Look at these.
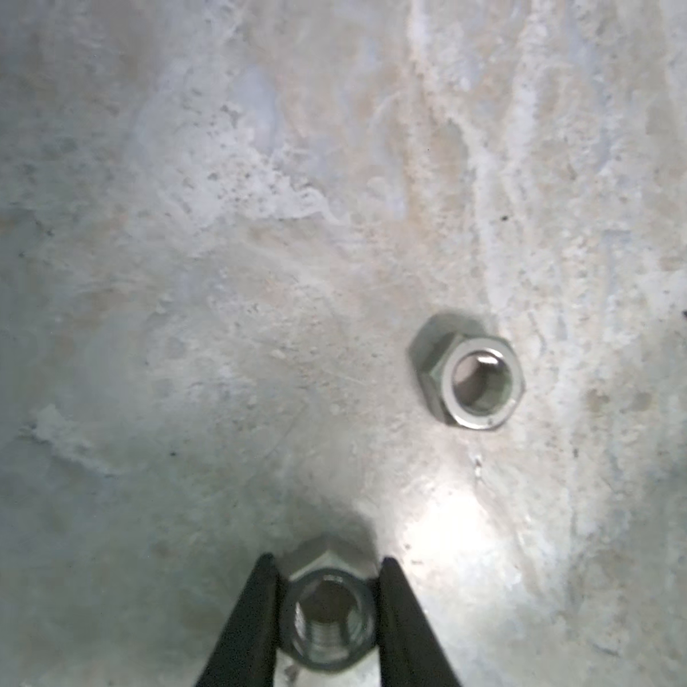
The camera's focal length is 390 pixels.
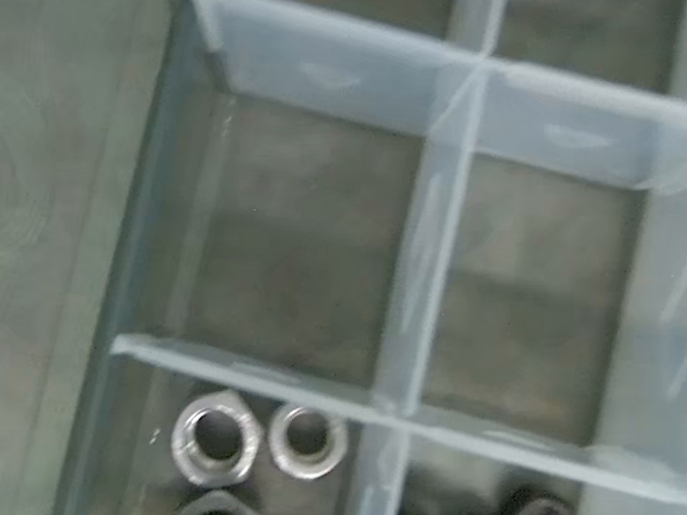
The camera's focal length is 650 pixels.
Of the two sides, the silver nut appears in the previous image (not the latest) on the right.
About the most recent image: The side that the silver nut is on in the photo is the left.
